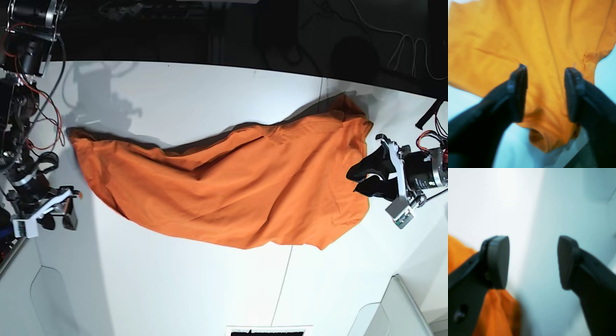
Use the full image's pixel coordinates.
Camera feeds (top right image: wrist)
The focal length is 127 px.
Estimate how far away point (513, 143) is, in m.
0.25
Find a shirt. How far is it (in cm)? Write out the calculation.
Pixel: (535, 35)
Opposite edges: (448, 17), (594, 78)
Size in pixels = √((594 − 448)² + (78 − 17)²) = 158 px
Actual size ≈ 31.7 cm
Depth = focal length × actual size / size in pixels = 127 × 31.7 / 158 = 25.5 cm
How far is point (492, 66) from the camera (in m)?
0.25
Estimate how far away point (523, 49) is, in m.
0.26
